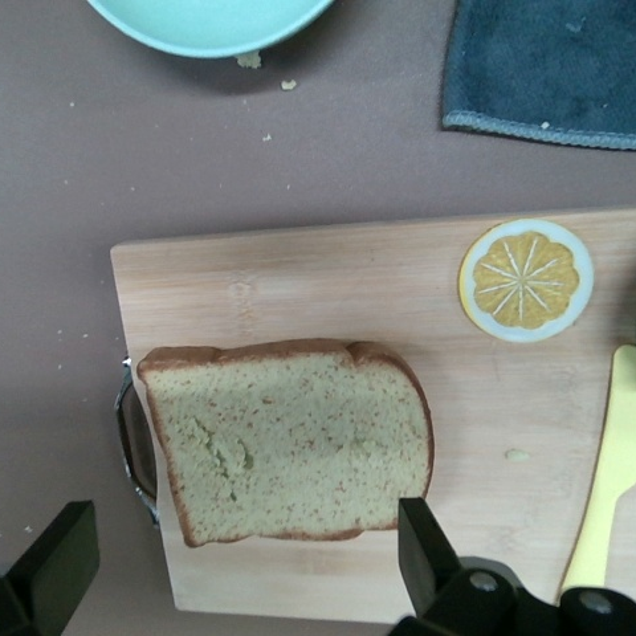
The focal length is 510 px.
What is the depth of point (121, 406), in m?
0.30
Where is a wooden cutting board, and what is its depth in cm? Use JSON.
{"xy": [516, 410], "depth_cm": 25.8}
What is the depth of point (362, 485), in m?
0.27
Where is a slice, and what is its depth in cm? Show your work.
Location: (296, 437)
Opposite edges: (162, 449), (431, 432)
Apparent size = sqrt((431 - 162)**2 + (449 - 432)**2) = 270 px
True size ~ 14.2 cm
Depth = focal length * true size / apparent size = 510 * 14.2 / 270 = 26.8 cm
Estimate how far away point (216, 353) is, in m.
0.27
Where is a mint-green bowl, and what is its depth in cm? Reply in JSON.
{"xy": [180, 27], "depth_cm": 21.4}
